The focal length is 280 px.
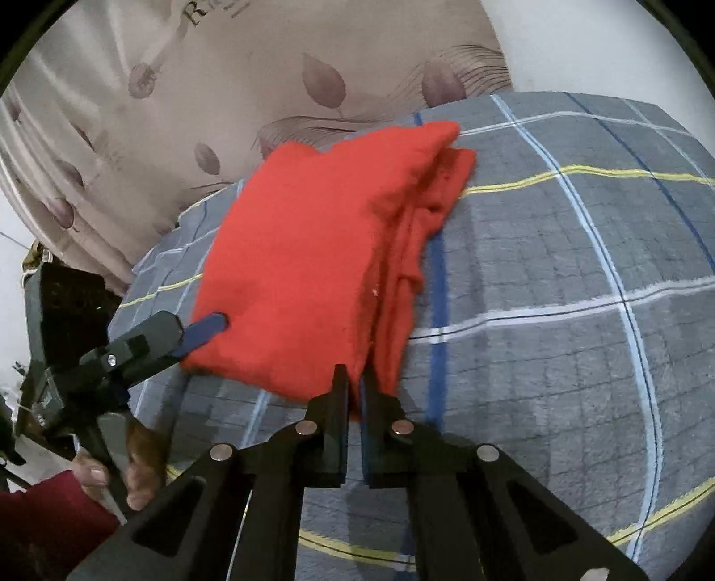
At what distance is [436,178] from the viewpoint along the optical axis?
181mm

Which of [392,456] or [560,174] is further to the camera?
[560,174]

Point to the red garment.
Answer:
(313, 250)

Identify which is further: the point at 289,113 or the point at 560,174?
the point at 289,113

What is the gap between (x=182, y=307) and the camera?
0.302 metres

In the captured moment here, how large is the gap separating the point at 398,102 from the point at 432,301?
1.000 ft

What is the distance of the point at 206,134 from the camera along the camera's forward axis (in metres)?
0.369

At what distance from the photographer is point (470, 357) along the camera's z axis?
118 millimetres

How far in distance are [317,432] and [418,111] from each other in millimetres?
363

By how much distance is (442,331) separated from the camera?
0.133m

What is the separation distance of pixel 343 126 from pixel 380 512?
0.423 metres

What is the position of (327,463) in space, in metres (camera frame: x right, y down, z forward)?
(-0.009, 0.048, 0.072)

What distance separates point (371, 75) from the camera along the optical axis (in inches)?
10.29

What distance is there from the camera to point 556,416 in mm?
85

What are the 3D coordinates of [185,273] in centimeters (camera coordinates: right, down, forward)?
(-26.4, -4.4, 36.2)

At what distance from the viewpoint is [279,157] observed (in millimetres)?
265

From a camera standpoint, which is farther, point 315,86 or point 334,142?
point 334,142

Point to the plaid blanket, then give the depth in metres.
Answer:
(559, 313), 0.107 metres

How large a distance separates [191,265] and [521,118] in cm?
48.3
